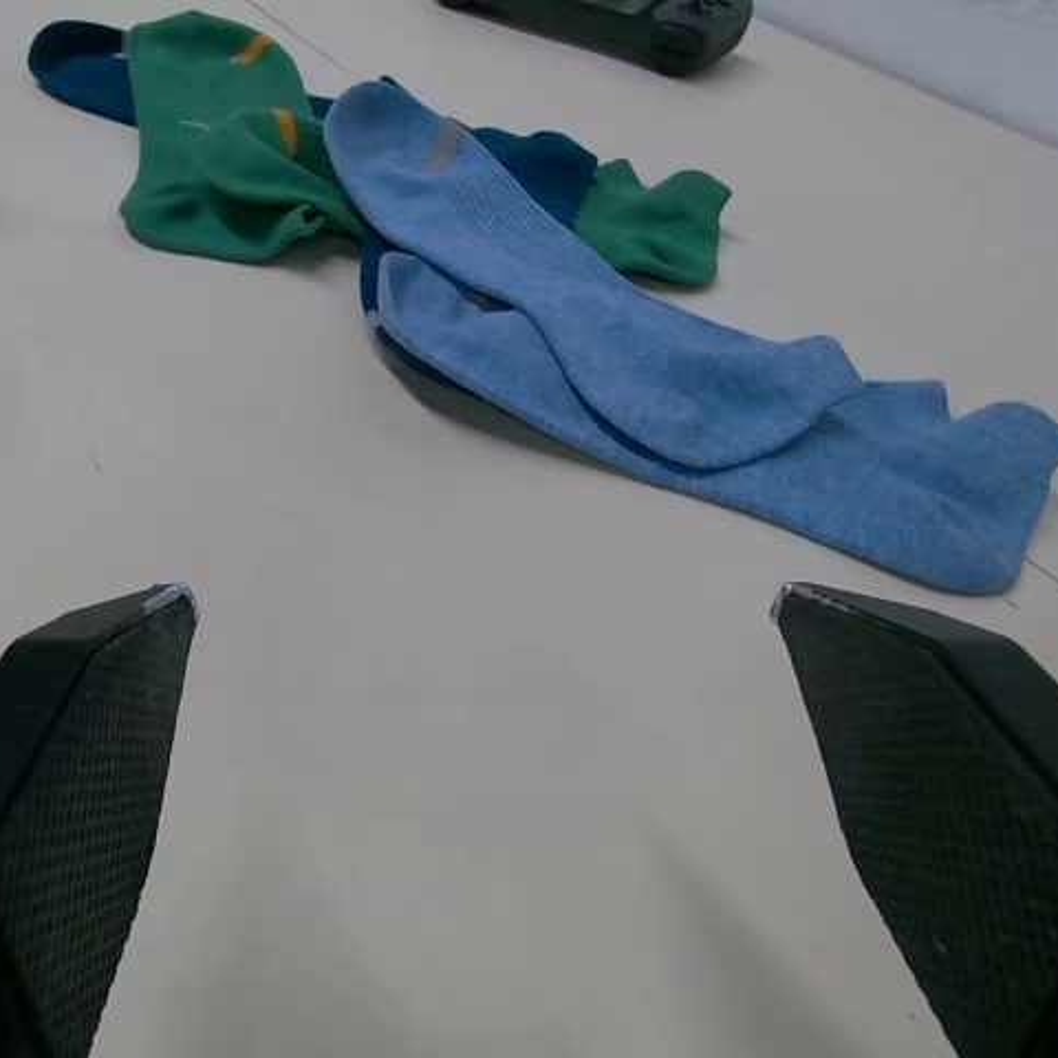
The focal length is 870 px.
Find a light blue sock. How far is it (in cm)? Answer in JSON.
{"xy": [708, 395], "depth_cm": 27.5}
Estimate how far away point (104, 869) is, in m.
0.073
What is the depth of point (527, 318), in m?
0.280
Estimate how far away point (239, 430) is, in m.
0.250
